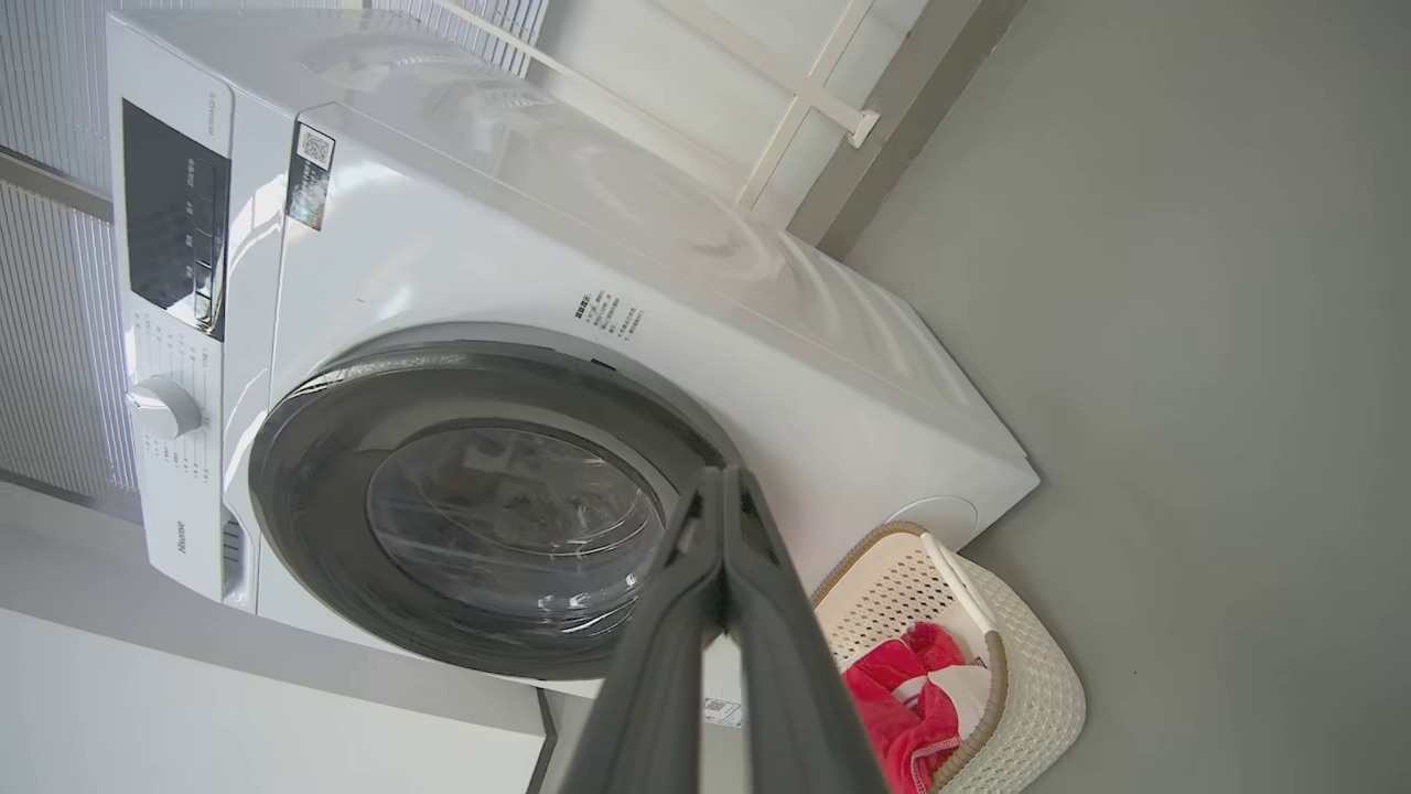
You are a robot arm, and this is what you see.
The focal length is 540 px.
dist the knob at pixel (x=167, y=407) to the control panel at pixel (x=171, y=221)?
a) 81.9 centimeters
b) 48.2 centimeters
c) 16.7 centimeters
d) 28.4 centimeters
c) 16.7 centimeters
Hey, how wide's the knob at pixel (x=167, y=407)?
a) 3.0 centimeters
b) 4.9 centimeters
b) 4.9 centimeters
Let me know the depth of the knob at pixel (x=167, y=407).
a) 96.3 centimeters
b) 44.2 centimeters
b) 44.2 centimeters
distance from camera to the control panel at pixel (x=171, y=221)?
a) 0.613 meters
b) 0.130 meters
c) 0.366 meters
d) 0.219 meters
c) 0.366 meters
